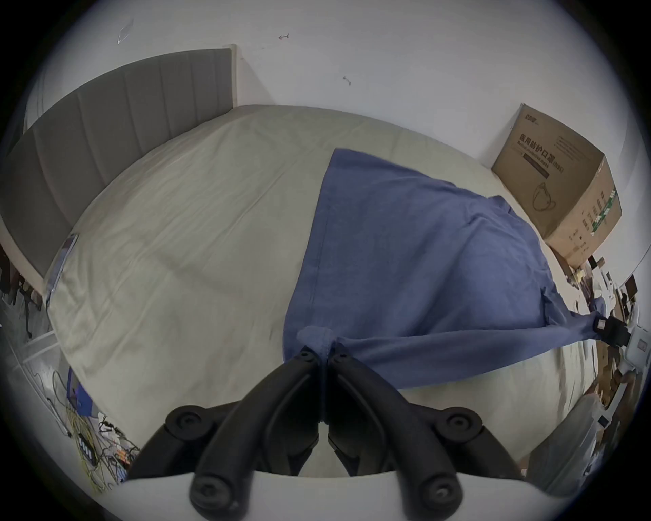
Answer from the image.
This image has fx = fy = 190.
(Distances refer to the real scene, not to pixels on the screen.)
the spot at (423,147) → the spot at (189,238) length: 76.5 cm
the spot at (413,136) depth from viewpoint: 66.7 cm
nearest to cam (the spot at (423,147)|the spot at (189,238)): The spot at (189,238)
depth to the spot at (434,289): 20.4 cm
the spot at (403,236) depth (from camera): 25.3 cm
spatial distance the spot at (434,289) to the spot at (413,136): 78.2 cm
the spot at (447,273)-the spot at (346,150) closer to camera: The spot at (447,273)
